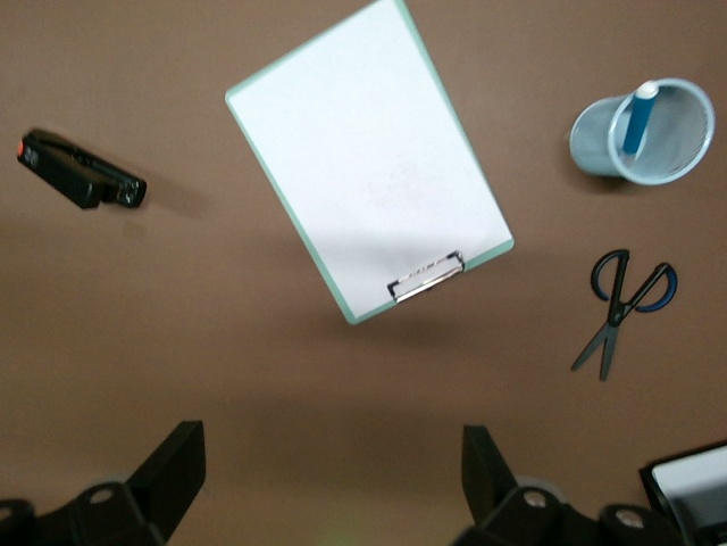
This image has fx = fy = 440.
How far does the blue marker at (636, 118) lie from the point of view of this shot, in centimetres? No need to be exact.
Approximately 40 cm
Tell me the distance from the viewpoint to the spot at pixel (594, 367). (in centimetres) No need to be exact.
Approximately 54 cm
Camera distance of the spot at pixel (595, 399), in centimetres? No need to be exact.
Approximately 55 cm
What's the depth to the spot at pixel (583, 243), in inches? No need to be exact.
Approximately 20 in
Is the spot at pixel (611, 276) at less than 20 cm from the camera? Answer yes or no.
No
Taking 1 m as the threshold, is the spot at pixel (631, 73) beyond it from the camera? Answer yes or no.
No
